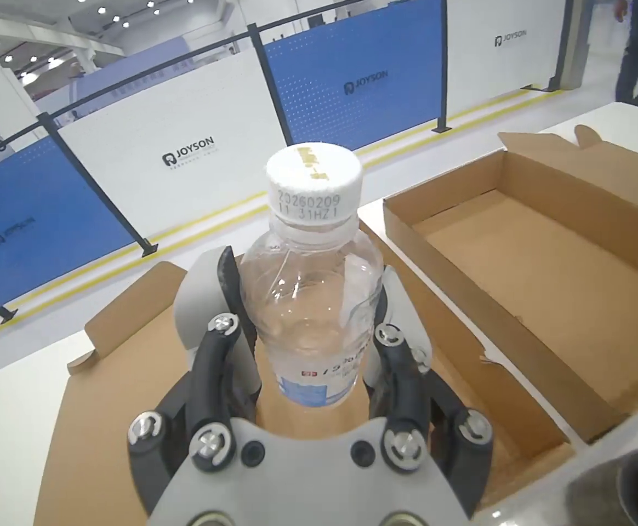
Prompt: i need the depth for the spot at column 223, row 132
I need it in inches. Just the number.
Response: 77.7

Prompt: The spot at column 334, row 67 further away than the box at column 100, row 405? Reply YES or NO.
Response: YES.

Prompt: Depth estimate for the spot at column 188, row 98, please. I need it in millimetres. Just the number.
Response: 1765

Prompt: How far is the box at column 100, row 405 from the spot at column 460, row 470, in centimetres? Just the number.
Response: 40.0

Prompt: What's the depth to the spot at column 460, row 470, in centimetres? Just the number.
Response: 6.1

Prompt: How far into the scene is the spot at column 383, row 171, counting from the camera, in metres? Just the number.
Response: 2.249

